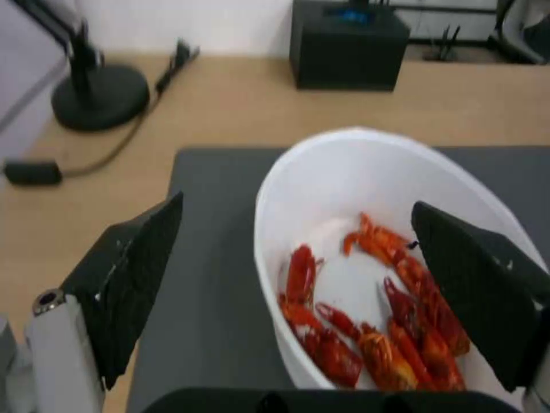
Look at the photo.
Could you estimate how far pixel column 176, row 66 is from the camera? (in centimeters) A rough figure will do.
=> 51 centimeters
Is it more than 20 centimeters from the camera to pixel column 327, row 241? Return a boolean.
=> true
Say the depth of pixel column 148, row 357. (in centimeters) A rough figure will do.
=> 25 centimeters
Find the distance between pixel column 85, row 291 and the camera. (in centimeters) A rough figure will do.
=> 7 centimeters
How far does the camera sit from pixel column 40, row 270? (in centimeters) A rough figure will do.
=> 29 centimeters
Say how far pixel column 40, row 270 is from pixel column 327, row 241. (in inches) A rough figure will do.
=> 12 inches
